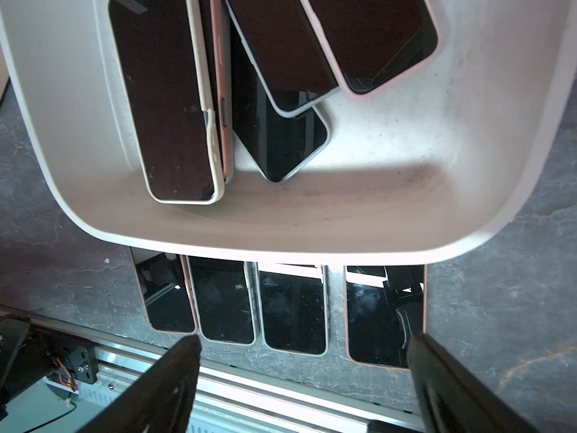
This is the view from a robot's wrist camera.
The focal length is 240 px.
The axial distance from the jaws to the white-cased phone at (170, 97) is 14.5 cm.
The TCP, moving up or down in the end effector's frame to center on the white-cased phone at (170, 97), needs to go 7.9 cm up.
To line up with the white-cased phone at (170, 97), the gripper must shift left.
